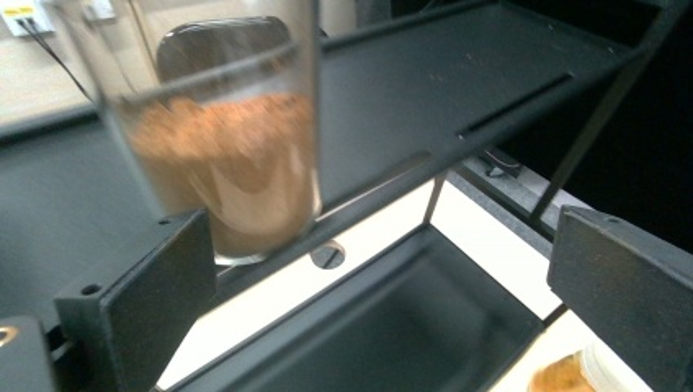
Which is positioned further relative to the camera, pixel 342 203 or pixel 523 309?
pixel 523 309

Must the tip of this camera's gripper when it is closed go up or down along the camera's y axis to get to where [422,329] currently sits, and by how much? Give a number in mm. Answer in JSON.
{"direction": "down", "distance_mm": 147}

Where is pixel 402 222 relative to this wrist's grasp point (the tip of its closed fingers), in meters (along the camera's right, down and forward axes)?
(0.074, 0.032, 0.415)

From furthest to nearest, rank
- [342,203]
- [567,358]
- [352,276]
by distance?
[352,276], [567,358], [342,203]

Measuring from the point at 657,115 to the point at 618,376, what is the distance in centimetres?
47.8

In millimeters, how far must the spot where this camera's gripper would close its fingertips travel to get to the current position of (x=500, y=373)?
361

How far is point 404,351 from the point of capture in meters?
0.39

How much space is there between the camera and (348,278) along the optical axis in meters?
0.45

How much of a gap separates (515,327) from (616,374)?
13.6cm

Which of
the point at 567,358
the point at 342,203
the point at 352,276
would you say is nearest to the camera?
the point at 342,203

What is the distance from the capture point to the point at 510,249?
1.651 feet

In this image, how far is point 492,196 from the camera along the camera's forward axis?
39.8 cm

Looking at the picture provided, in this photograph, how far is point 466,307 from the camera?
1.421 ft

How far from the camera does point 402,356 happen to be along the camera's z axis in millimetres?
390

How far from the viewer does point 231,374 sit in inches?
14.59

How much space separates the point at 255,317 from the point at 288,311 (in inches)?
1.55

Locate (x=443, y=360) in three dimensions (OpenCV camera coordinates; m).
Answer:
(0.107, 0.181, 0.389)

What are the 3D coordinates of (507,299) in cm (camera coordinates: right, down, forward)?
(20.1, 13.0, 44.3)

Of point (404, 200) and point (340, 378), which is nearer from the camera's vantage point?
point (340, 378)

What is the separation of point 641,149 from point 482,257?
365 millimetres

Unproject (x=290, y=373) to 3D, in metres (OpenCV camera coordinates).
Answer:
(-0.060, 0.187, 0.374)

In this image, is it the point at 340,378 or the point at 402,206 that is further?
the point at 402,206

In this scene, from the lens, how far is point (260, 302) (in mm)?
431

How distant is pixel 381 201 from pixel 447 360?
30.1 cm

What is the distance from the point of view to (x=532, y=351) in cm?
40.2

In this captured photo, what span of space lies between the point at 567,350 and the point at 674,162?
0.39m

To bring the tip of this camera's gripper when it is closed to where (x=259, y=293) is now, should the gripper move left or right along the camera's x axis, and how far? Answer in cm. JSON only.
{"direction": "left", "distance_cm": 11.8}
